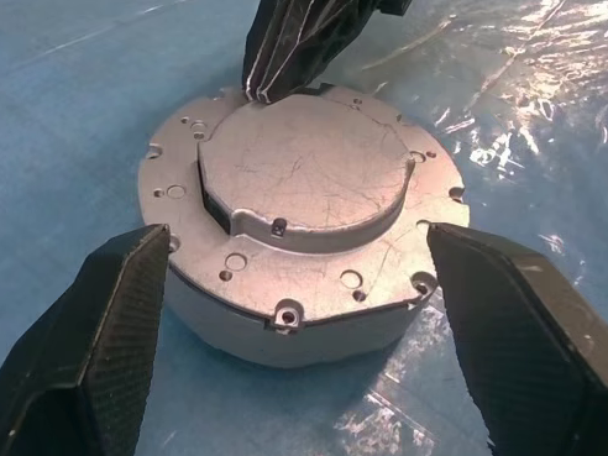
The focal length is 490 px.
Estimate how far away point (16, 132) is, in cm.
21.0
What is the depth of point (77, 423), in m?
0.062
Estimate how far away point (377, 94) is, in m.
0.242
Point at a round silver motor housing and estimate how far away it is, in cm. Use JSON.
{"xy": [297, 202], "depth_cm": 12.0}
